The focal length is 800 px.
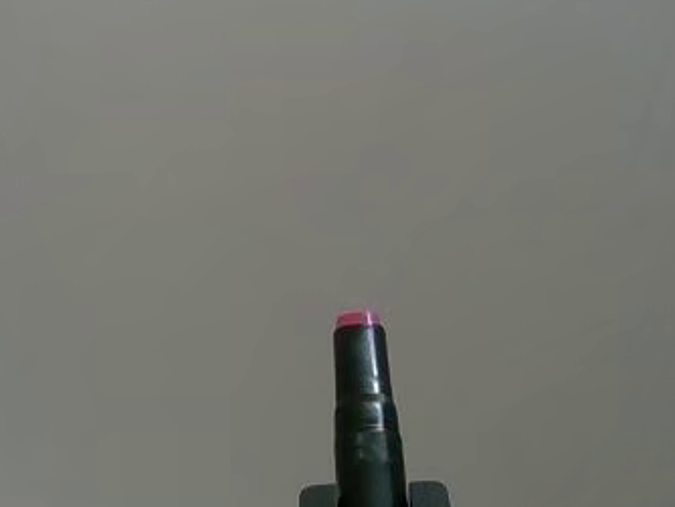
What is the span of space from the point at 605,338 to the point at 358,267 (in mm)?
118

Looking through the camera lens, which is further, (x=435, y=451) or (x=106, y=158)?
(x=106, y=158)

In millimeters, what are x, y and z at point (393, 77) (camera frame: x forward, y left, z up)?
(381, -27, 84)

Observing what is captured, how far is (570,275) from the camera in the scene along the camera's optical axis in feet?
1.084

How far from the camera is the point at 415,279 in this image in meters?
0.363

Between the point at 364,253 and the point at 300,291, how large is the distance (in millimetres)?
39

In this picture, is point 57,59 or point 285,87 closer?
point 285,87

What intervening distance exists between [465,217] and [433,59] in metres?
0.077

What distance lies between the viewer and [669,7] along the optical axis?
0.323 meters

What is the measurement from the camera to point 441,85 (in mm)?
368

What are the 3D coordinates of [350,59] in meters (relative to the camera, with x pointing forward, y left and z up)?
(0.392, -0.007, 0.095)

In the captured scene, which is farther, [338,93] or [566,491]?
[338,93]

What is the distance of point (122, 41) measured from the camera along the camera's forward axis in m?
0.459

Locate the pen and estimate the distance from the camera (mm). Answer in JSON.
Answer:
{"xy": [364, 475], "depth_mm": 145}

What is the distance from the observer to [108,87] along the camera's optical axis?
46.1 centimetres

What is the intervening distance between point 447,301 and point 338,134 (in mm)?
101

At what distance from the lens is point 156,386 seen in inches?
16.76

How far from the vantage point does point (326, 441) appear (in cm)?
37.4
